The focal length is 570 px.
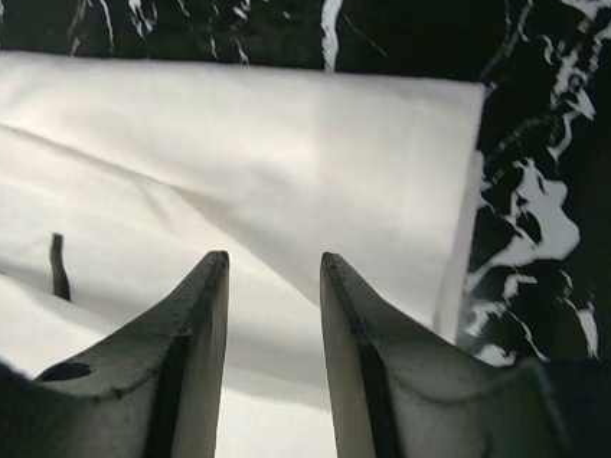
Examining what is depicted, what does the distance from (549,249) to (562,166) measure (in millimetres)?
33

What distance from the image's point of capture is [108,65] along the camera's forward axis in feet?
0.83

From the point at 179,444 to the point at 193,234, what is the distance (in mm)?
196

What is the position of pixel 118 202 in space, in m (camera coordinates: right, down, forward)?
(-0.092, -0.013, 0.274)

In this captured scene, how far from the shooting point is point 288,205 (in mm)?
249

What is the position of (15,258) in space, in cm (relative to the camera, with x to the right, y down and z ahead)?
(-16.2, 1.7, 30.8)

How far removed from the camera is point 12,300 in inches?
12.22

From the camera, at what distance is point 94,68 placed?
25.7cm

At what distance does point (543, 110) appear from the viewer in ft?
0.68

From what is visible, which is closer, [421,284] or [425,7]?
[425,7]

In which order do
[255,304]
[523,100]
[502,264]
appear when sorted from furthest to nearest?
[255,304] > [502,264] > [523,100]

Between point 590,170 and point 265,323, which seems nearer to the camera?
point 590,170

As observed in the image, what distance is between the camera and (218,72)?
0.789 ft

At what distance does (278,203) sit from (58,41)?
0.14 m

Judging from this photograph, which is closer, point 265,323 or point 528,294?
point 528,294

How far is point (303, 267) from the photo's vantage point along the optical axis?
0.26 metres

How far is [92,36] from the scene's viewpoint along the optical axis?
0.26 metres

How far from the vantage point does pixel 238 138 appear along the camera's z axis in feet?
0.81

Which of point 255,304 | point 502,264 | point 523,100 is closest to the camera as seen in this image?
point 523,100

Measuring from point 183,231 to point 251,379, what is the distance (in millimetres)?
82

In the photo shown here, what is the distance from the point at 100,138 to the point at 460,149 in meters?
0.17

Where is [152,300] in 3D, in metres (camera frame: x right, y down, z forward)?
(-0.079, 0.036, 0.288)

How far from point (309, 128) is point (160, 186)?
8.0cm
